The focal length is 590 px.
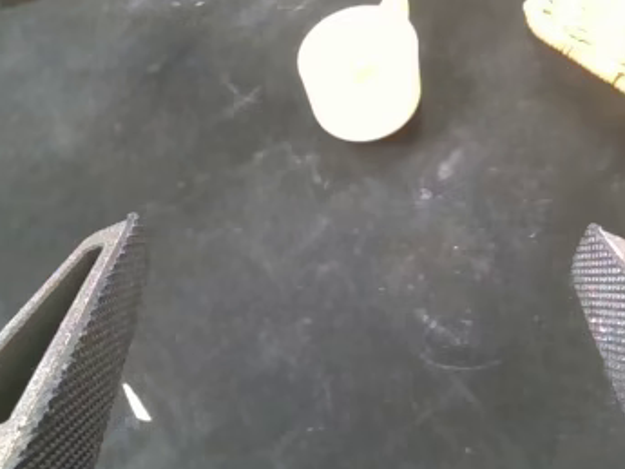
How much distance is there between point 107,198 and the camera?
321mm

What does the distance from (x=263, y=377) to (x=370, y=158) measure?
0.119 metres

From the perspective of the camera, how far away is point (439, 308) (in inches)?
9.94

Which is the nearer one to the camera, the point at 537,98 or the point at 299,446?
the point at 299,446

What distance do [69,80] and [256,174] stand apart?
15.0cm

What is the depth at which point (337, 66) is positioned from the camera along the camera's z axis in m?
0.275

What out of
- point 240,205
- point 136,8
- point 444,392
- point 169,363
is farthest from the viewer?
point 136,8

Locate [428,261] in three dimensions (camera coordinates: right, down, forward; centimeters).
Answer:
(5.2, 1.2, 26.4)

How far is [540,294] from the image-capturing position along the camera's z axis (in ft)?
0.805

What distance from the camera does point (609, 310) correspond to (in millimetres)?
114

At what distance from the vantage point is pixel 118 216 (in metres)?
0.313

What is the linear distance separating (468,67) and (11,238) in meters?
0.260

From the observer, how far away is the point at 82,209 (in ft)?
1.054

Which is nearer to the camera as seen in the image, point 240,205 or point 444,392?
point 444,392

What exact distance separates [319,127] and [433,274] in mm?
101

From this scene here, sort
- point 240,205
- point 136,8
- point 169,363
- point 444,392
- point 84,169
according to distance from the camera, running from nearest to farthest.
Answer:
point 444,392, point 169,363, point 240,205, point 84,169, point 136,8

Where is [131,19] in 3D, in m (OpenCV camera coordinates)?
(-0.114, -0.136, 0.380)

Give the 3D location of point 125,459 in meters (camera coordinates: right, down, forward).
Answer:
(-0.082, 0.099, 0.254)

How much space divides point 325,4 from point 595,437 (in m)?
0.266

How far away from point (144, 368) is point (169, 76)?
0.568 feet

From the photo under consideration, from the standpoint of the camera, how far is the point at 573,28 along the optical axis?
281 millimetres

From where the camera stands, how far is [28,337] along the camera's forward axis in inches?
3.86

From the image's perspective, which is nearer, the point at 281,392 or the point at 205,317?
the point at 281,392
